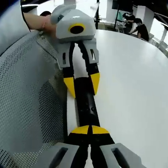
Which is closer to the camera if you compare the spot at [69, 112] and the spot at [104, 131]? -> The spot at [104, 131] sits closer.
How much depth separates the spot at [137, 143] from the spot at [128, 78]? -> Roughly 4 inches.
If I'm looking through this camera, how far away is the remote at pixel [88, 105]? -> 5 inches from the camera.
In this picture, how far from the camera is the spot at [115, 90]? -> About 7 inches from the camera.
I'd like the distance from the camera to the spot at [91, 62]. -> Approximately 6 inches.
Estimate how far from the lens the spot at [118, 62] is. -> Somewhere near 10 inches.
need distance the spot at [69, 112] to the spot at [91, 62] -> Somewhere around 5 inches.
